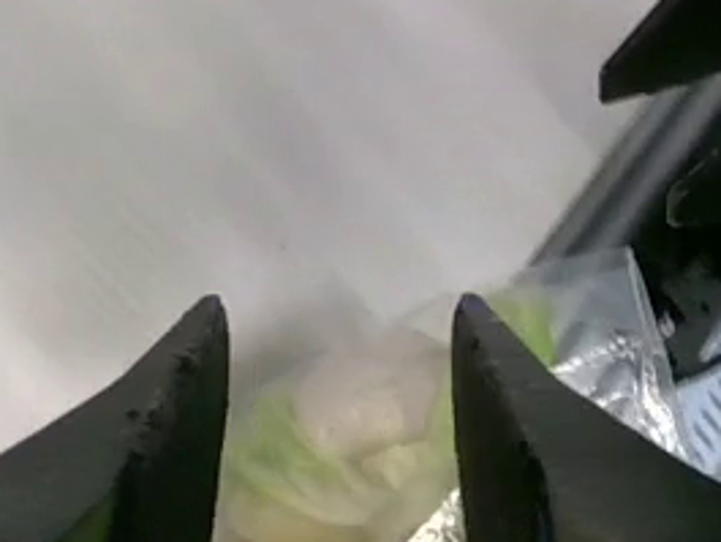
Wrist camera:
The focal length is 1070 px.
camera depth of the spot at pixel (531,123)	54 centimeters
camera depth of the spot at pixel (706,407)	58 centimeters
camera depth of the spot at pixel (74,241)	40 centimeters
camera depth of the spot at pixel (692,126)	58 centimeters
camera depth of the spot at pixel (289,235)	45 centimeters
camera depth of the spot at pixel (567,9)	56 centimeters
